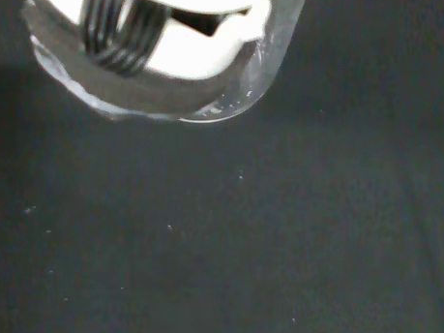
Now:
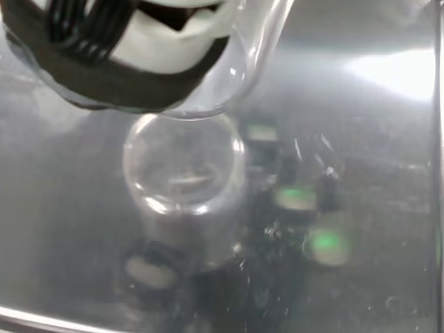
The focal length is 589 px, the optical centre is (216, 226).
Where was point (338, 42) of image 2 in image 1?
out of view
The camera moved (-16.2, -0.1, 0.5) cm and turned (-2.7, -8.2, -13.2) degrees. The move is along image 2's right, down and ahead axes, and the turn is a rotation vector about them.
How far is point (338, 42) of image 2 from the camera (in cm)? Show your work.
Same point in image 1: out of view, so can't triangulate
Depth by eye: about 28.2 cm
